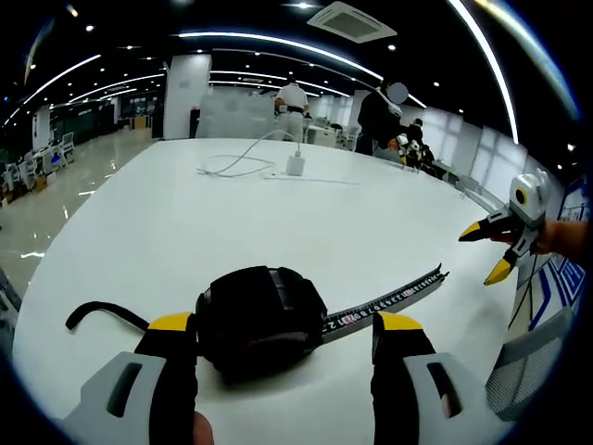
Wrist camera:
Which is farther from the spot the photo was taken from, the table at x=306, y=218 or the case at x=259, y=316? The table
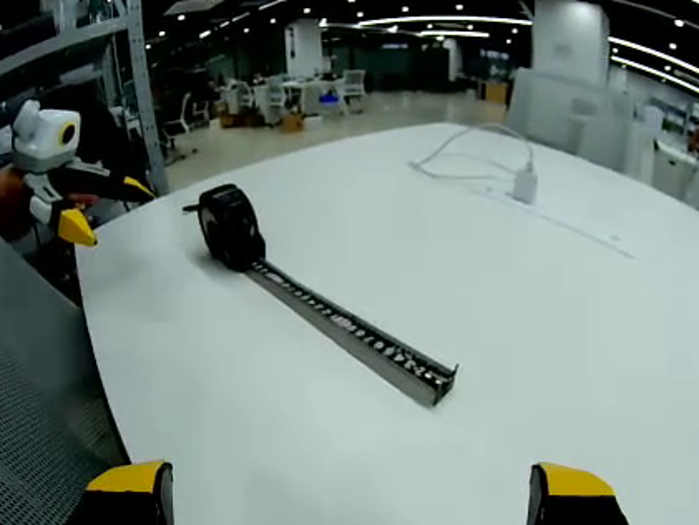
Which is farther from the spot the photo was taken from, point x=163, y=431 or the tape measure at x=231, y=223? The tape measure at x=231, y=223
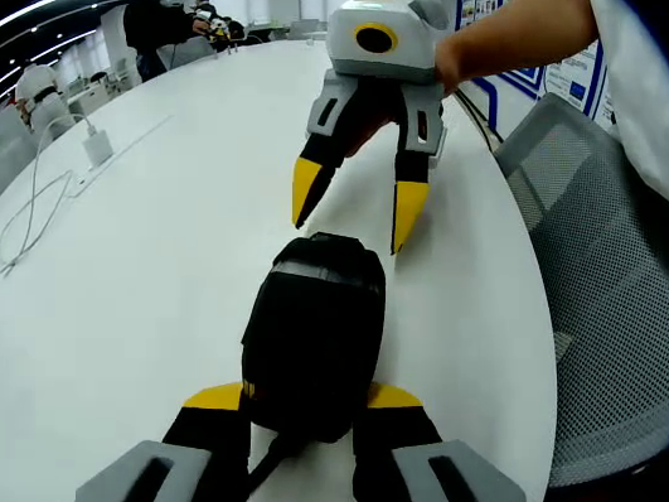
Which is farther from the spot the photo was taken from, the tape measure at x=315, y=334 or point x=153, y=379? Point x=153, y=379
